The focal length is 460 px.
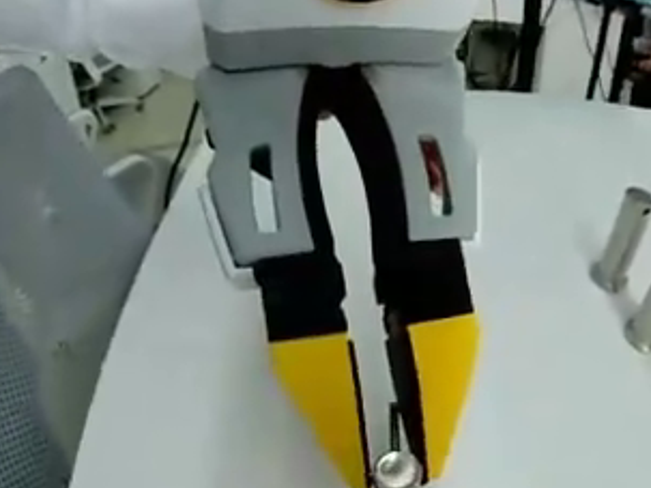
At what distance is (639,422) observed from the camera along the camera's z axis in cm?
16.8

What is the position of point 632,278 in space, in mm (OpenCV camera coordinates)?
(198, 16, 247)

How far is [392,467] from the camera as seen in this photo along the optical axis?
11.0 cm

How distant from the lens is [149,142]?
8.670ft

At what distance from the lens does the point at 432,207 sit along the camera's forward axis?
0.413 feet

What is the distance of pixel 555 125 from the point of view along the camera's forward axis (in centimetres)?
44.2

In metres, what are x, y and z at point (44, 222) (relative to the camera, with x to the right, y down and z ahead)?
(-0.174, -0.019, 0.243)

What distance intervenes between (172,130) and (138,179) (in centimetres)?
206.3

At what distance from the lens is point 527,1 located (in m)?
0.70

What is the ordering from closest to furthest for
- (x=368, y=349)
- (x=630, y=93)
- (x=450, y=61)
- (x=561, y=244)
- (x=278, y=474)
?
(x=450, y=61), (x=278, y=474), (x=368, y=349), (x=561, y=244), (x=630, y=93)

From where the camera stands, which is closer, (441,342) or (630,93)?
(441,342)

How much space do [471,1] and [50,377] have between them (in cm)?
25.8

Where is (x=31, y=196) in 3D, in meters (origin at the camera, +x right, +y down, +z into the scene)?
(-0.181, -0.035, 0.238)

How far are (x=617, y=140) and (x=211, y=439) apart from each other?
1.581 ft

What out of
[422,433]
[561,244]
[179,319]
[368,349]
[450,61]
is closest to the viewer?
[422,433]

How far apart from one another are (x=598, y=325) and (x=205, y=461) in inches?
8.53

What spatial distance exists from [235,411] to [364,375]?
2.51 inches

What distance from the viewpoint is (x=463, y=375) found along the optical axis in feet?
0.38

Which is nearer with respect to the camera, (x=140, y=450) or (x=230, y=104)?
(x=230, y=104)

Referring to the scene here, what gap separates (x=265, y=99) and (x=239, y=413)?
5.50 inches

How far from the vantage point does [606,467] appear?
154 mm

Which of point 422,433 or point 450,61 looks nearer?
point 422,433

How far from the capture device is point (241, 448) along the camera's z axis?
18.3 centimetres
